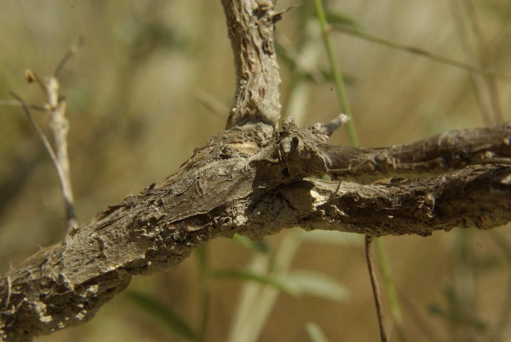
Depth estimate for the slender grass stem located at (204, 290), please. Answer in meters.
0.155
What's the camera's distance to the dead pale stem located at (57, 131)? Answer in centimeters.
12.8
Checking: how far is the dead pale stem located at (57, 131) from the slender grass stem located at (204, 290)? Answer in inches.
2.5
